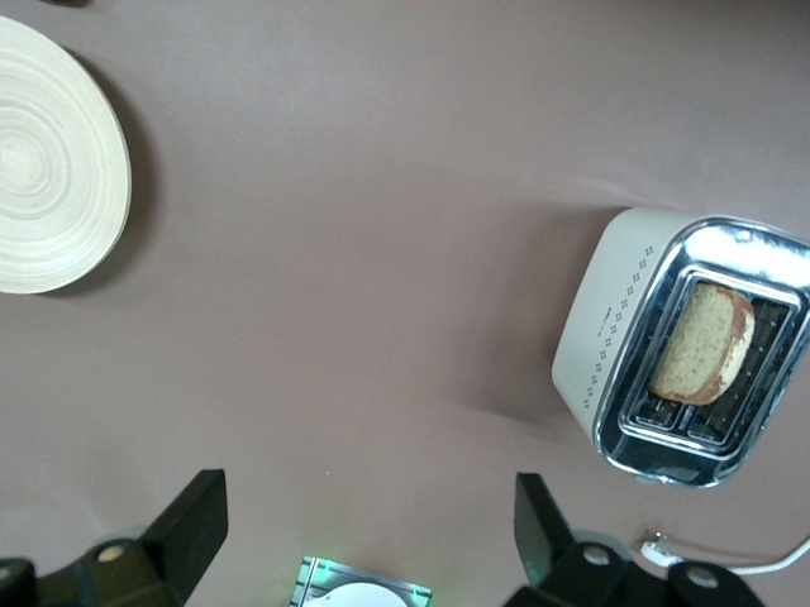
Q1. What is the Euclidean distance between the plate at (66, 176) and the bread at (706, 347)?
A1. 68.4cm.

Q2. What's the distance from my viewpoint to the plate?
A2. 55.5cm.

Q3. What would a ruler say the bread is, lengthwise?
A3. 10.3cm.

